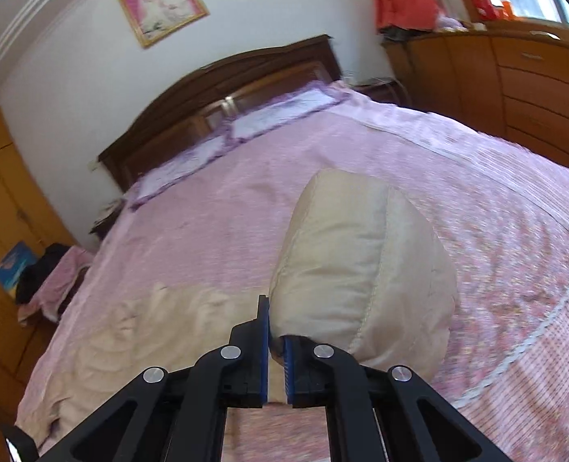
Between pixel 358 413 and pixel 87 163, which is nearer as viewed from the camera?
pixel 358 413

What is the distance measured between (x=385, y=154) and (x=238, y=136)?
3.226ft

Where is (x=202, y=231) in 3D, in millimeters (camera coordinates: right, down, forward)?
(-215, 0, 635)

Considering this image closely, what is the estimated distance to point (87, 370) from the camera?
0.33 m

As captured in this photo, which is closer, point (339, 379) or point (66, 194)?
point (339, 379)

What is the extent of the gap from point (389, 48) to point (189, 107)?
159.4cm

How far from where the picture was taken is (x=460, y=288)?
0.23 metres

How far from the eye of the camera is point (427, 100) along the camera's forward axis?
1381mm

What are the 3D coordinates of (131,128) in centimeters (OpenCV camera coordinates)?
(-112.4, -78.3, 151.1)

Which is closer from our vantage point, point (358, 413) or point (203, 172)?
point (358, 413)

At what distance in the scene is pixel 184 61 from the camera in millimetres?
1404

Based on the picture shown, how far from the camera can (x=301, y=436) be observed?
6.92 inches

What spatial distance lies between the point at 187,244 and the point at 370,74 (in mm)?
1892

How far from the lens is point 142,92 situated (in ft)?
4.71

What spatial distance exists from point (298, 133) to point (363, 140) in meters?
0.38

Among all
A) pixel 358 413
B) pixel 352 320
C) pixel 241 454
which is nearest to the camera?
pixel 358 413

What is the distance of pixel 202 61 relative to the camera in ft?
4.70

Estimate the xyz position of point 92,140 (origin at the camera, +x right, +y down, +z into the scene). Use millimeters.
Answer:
(-1532, -758, 1498)

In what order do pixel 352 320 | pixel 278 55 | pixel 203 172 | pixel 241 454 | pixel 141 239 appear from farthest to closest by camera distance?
pixel 278 55
pixel 203 172
pixel 141 239
pixel 241 454
pixel 352 320

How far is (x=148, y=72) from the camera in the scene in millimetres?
1376

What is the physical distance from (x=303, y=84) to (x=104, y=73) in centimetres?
154.5

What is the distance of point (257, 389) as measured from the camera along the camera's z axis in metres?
0.06

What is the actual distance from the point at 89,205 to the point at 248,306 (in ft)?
7.36
